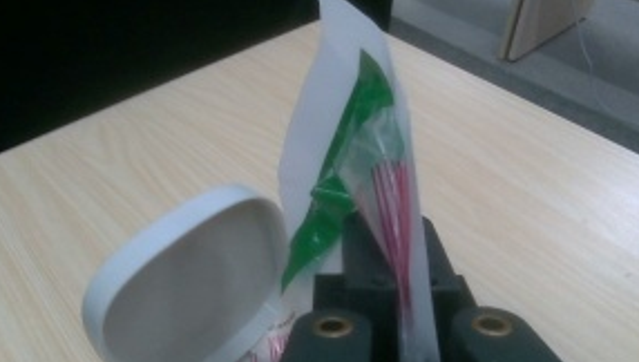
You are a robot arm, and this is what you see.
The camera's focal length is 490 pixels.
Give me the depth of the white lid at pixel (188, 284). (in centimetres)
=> Around 15.6 centimetres.
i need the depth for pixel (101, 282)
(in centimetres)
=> Around 13.5 centimetres.
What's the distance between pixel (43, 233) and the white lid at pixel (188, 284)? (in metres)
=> Around 0.279 metres.
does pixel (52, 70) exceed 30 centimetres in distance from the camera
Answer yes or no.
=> Yes.
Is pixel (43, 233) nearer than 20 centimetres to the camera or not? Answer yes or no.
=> No.
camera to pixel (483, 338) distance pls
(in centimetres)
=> Around 6.5 centimetres.
